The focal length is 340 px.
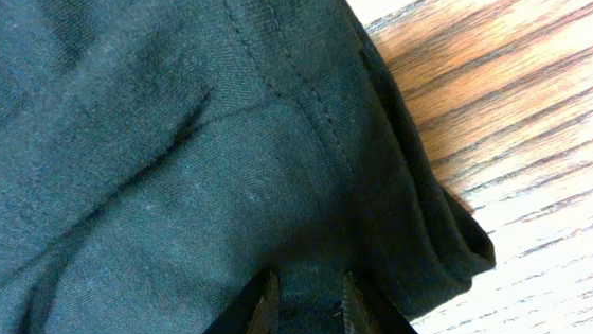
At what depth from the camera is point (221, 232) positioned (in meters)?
0.093

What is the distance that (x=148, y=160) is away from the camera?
8.8cm

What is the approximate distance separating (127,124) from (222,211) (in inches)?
1.25

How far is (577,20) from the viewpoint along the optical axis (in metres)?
0.069

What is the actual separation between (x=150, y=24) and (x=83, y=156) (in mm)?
37

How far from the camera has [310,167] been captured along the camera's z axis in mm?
86

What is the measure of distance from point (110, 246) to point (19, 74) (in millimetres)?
50

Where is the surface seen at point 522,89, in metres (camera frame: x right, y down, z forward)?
(0.051, -0.017, 0.075)

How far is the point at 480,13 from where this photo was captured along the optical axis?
0.236 feet

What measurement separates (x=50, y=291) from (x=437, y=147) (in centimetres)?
11.9

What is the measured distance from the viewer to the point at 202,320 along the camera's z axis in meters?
0.103

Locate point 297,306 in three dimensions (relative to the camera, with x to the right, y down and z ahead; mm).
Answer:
(0, 40, 98)

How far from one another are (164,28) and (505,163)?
86 mm

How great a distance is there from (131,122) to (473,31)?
8.2cm

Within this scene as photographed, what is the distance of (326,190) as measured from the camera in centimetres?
8.7

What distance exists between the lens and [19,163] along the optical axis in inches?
3.60

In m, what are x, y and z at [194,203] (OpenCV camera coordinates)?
(-0.027, 0.009, 0.092)

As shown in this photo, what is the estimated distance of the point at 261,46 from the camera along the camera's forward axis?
77 millimetres
